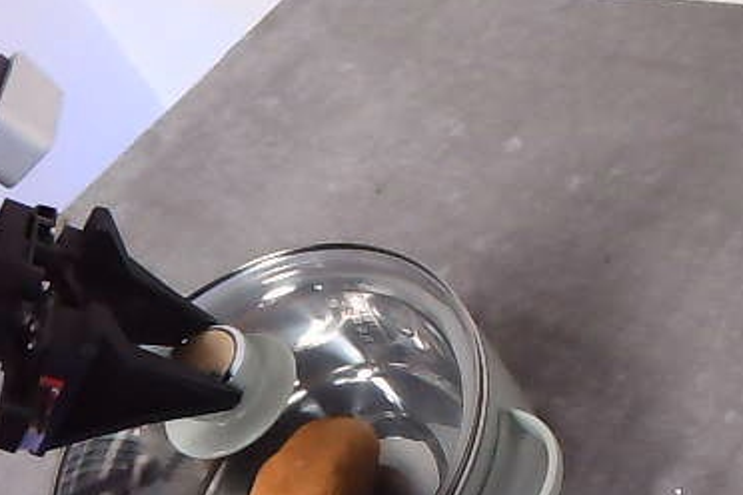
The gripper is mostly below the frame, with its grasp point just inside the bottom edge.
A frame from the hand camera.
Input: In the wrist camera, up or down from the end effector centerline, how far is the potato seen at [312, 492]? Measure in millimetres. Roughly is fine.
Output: 187mm down
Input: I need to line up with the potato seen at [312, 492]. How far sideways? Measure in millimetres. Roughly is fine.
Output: 89mm left
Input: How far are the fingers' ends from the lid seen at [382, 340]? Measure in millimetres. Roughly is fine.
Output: 402mm
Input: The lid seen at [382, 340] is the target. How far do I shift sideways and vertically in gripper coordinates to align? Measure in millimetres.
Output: 60mm left, then 137mm down
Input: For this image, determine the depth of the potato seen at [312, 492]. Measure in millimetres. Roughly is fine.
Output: 469mm
